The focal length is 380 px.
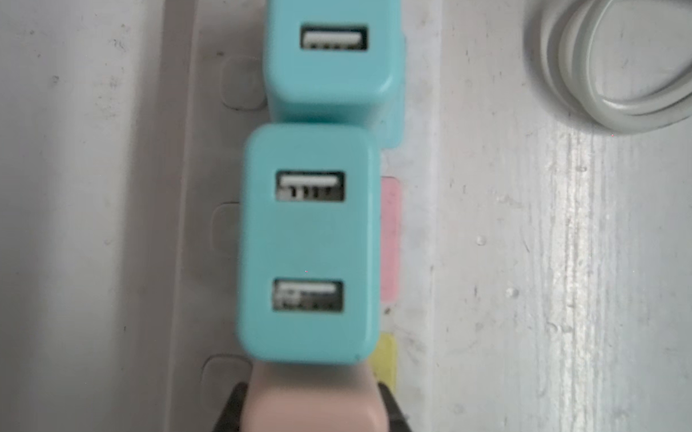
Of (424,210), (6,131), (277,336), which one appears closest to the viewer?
(277,336)

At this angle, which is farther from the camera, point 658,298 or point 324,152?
point 658,298

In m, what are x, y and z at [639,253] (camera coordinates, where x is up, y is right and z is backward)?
(-0.012, 0.105, -0.152)

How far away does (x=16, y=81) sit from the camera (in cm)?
13.7

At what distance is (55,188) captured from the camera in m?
0.14

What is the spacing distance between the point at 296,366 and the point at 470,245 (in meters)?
0.09

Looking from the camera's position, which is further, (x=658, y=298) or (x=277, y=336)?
(x=658, y=298)

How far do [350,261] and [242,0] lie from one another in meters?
0.10

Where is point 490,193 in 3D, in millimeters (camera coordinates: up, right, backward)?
(8, 52, -148)

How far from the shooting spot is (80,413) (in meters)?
0.14

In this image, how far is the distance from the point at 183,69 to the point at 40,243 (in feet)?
0.27

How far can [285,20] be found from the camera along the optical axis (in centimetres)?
6.8

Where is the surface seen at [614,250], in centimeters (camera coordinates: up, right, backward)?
(-1.1, 9.6, -15.1)

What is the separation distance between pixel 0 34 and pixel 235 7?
0.10 meters

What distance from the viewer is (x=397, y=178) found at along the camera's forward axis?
0.12 meters

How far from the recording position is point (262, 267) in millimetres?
68

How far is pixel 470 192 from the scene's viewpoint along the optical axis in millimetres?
148

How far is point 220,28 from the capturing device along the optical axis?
0.12 metres

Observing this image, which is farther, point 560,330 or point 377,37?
point 560,330

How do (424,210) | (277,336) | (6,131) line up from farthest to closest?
(6,131) > (424,210) > (277,336)

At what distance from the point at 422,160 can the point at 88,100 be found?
12.8 cm

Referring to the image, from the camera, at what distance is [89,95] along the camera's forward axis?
0.456 feet

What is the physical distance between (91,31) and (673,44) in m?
0.22
